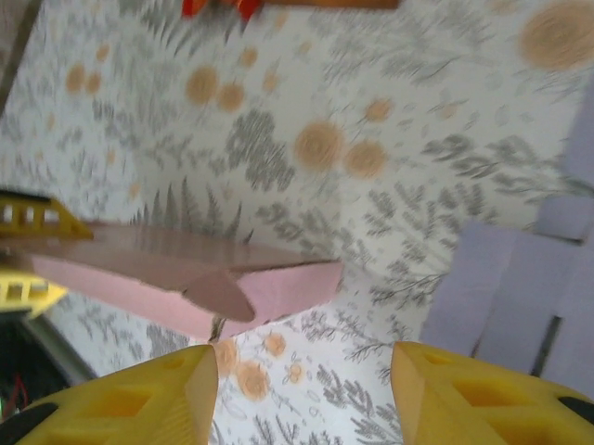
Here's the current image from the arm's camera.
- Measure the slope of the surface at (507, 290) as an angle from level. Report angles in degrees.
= 4
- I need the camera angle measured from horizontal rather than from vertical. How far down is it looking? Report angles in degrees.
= 62
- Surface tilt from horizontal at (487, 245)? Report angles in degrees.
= 27
